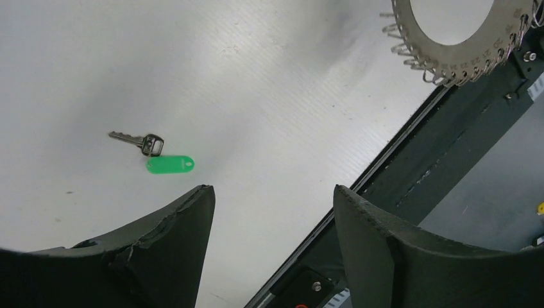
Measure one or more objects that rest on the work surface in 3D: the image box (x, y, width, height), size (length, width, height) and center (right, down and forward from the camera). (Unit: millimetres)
green key tag: [146, 156, 48, 18], [45, 15, 19], [-109, 10, 302] mm

